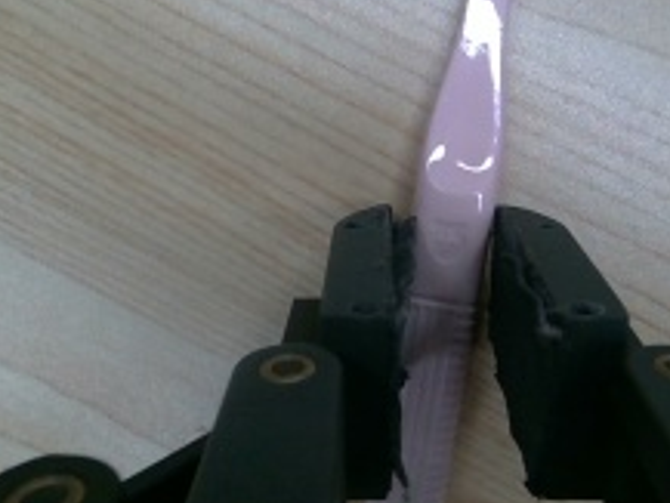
> How much deeper does the thin pink toothbrush near (467,121) sit in the image than the point at (368,347), in millimetres?
26 mm.
> Please report the distance between the lens and the point at (97,291). I need it in millimetres.
116 mm.
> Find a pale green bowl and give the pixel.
Pale green bowl not visible.
> What depth does the camera see the point at (192,186) at, in millimetres?
111 mm.
